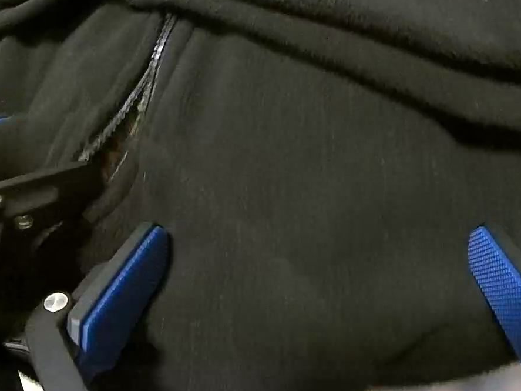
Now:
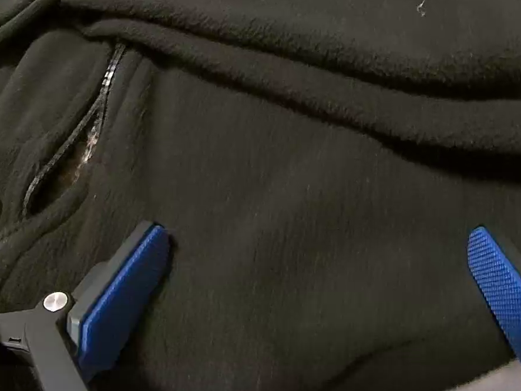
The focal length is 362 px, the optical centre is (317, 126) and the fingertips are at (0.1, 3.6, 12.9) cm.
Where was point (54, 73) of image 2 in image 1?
[99, 45]
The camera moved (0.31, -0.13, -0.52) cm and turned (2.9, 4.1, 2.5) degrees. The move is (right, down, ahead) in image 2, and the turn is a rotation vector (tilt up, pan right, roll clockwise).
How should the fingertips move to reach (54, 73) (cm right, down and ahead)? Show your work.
Same point in image 1: (99, 45)
Lens distortion: too large to triangulate
Estimated depth ≈ 13.2 cm
Right of the camera ≈ -12.0 cm
Down from the camera ≈ -2.4 cm
From the fingertips = (right, down, depth) - fingertips = (-12.0, -2.4, 13.2) - (0.1, 3.6, 12.9) = (-12.1, -6.0, 0.3) cm
Between the fingers? no
